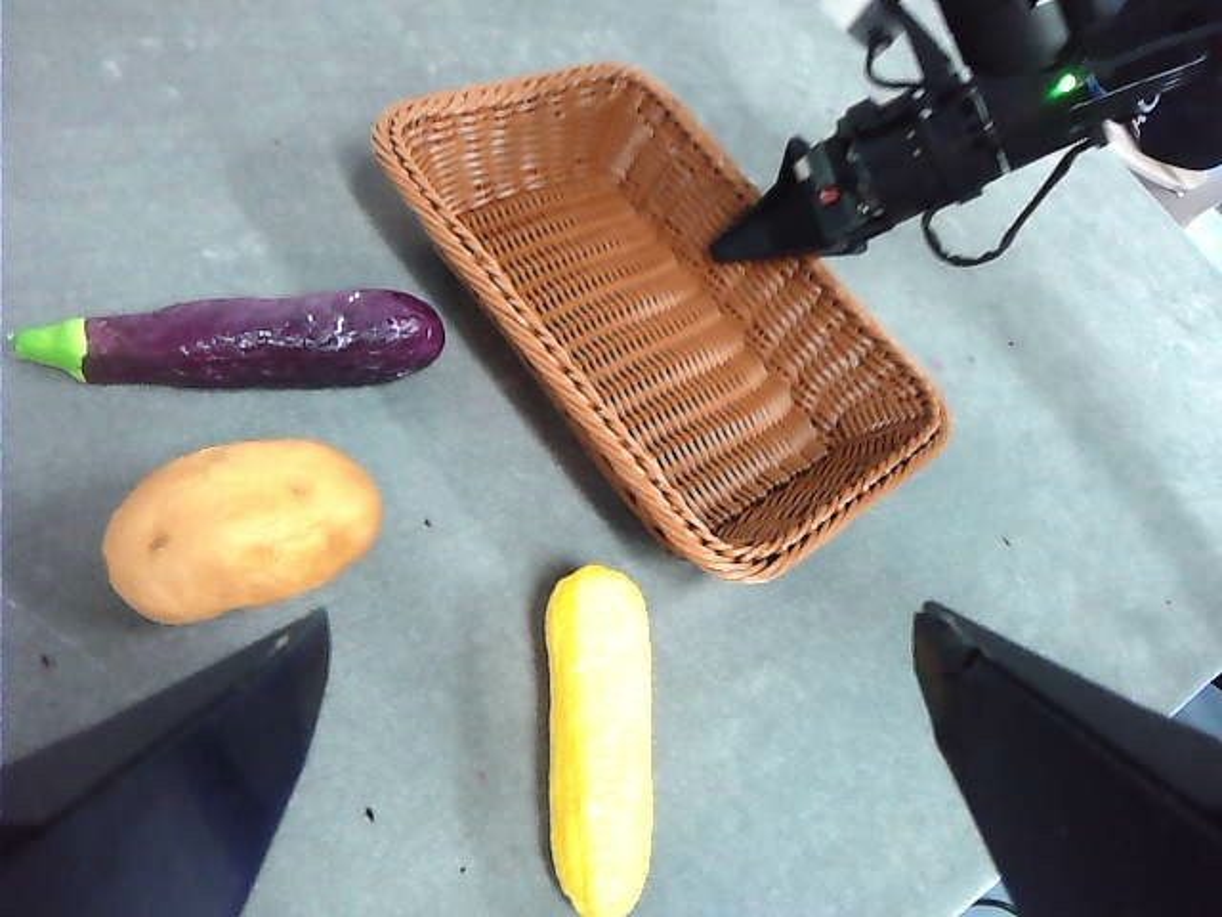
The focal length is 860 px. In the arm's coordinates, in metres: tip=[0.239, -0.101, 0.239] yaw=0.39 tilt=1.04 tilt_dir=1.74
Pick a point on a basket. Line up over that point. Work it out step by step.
Basket: at (575, 134)
Going straight down, the gripper lands at: (403, 908)
Error right in the picture: about 0.035 m
Error up in the picture: about 0.411 m
Picture right, in the arm's axes = (cos(yaw), sin(yaw)) = (cos(0.39), sin(0.39)) = (0.925, 0.380)
Picture up, in the arm's axes = (-sin(yaw), cos(yaw)) = (-0.380, 0.925)
Move = error right * picture right + error up * picture up = 0.035 * (0.925, 0.380) + 0.411 * (-0.380, 0.925) = (-0.124, 0.393) m
Goal = tip + move = (0.239, -0.101) + (-0.124, 0.393) = (0.115, 0.292) m
Length of the move = sqrt((-0.124)^2 + 0.393^2) = 0.412 m
Lined up to begin with (within 0.02 m)? 0.412 >= 0.02, so no
